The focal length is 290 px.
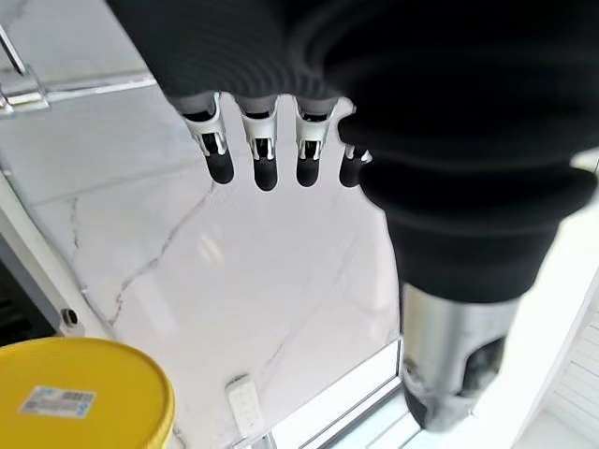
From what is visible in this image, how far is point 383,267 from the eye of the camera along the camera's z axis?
2.967 feet

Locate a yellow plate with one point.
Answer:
(83,394)

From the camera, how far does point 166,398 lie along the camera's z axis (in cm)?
26.0

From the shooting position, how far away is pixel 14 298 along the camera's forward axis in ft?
1.038

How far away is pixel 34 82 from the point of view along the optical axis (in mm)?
296

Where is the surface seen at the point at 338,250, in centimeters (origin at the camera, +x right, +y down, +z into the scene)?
(9.3, 2.1, 77.4)

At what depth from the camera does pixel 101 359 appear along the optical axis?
0.912 ft

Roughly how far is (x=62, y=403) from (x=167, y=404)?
0.076 metres

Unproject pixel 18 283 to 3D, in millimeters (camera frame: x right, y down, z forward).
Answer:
(-305, 44, 315)

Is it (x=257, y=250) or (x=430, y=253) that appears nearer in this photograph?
(x=430, y=253)

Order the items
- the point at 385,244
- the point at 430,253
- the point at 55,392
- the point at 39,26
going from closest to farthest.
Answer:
the point at 430,253 → the point at 55,392 → the point at 39,26 → the point at 385,244

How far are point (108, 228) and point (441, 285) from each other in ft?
1.765

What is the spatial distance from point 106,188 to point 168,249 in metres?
0.140

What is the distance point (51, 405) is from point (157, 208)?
341 mm

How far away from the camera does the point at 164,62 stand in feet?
0.254

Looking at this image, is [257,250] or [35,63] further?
[257,250]

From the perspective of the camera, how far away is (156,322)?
58.3 cm

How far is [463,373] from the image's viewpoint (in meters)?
0.077
